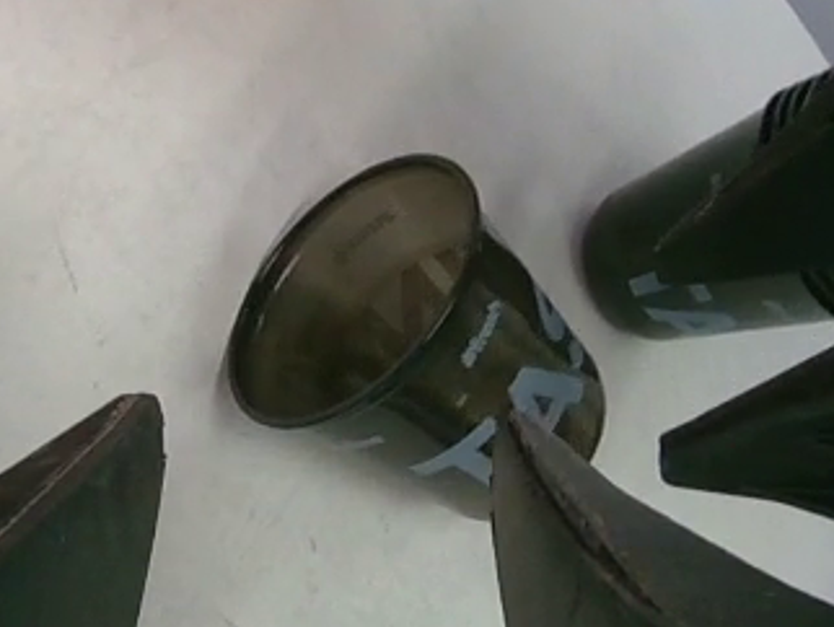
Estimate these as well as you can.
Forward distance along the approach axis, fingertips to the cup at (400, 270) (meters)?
About 0.117 m
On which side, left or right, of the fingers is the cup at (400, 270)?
Right
